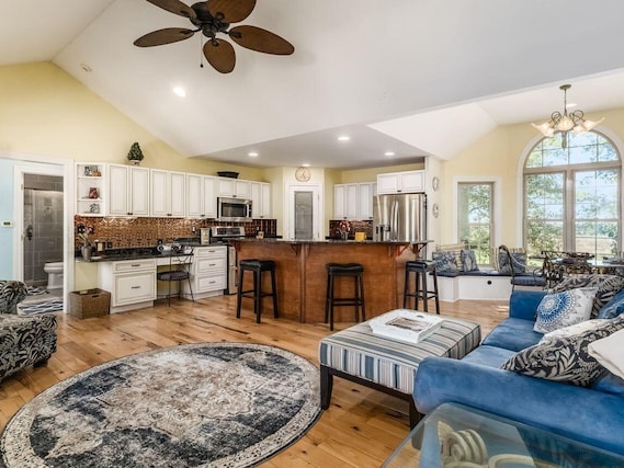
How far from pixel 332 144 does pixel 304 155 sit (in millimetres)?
925

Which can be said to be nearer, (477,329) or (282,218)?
(477,329)

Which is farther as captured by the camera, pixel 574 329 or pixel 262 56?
pixel 262 56

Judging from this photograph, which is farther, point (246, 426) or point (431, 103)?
point (431, 103)

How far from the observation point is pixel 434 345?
2280mm

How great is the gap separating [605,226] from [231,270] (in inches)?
255

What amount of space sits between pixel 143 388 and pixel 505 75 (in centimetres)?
396

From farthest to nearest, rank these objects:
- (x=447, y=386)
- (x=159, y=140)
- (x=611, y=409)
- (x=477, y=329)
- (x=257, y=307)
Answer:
(x=159, y=140) → (x=257, y=307) → (x=477, y=329) → (x=447, y=386) → (x=611, y=409)

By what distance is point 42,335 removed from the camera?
3.05 m

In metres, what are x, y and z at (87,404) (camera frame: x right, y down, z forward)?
(-1.54, 1.17, 2.45)

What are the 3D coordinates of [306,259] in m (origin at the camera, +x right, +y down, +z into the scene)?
(-0.07, 0.32, 4.59)

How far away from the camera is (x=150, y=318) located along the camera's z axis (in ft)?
15.7

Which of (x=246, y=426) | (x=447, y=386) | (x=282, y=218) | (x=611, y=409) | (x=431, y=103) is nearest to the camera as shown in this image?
(x=611, y=409)

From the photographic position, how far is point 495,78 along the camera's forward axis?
320 cm

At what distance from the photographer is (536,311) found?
2.96m

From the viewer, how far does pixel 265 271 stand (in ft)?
15.8

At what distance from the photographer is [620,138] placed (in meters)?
5.76

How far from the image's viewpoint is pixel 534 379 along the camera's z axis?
139 cm

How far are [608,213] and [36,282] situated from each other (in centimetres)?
1051

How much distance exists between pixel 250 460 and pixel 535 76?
141 inches

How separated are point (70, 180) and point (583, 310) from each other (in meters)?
6.10

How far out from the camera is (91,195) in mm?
5273

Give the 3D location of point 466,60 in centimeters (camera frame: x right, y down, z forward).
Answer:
(137, -153, 316)
